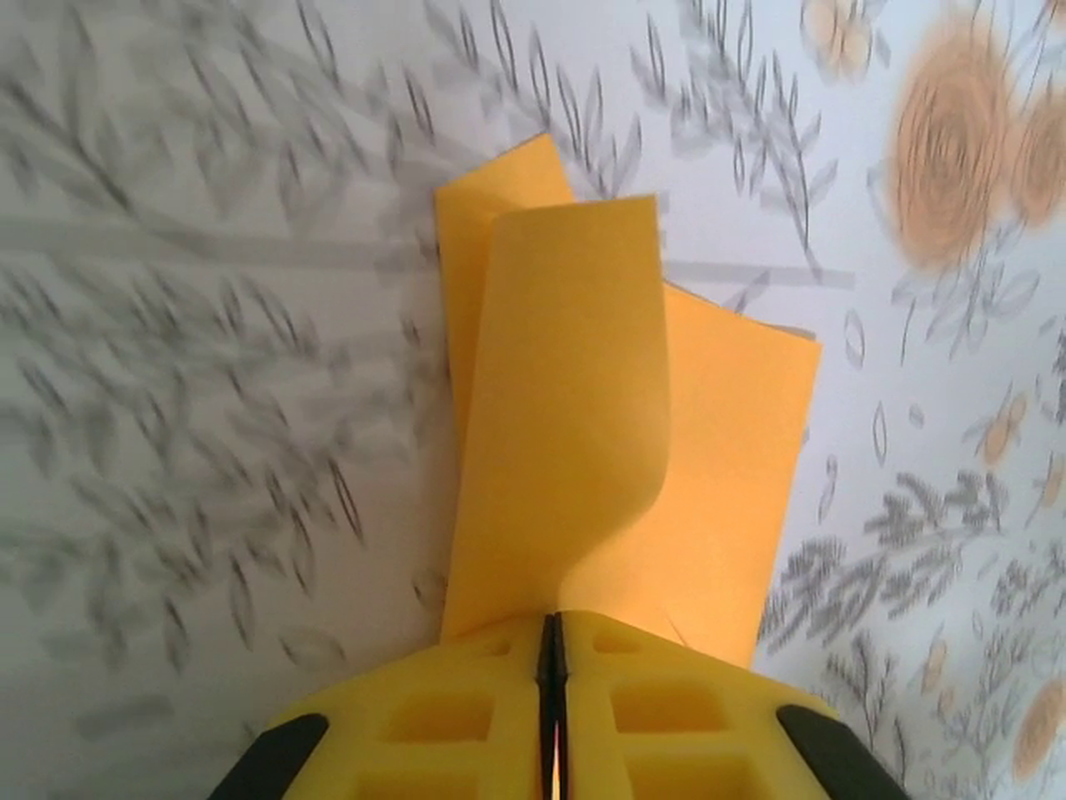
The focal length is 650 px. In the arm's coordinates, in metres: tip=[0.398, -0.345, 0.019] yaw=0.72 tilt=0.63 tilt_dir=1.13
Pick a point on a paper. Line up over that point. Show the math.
Paper: at (668, 554)
Where the gripper would land: (545, 633)
Error right in the picture ≈ 0.022 m
Error up in the picture ≈ 0.007 m
Picture right, in the arm's axes = (cos(yaw), sin(yaw)) = (cos(0.72), sin(0.72)) = (0.752, 0.659)
Picture up, in the arm's axes = (-sin(yaw), cos(yaw)) = (-0.659, 0.752)
Move = error right × picture right + error up × picture up = 0.022 × (0.752, 0.659) + 0.007 × (-0.659, 0.752) = (0.012, 0.020) m
Goal = tip + move = (0.398, -0.345) + (0.012, 0.020) = (0.410, -0.325) m
Distance to move = √(0.012² + 0.020²) = 0.023 m
Lined up already (within 0.02 m)? 0.023 ≥ 0.02, so no
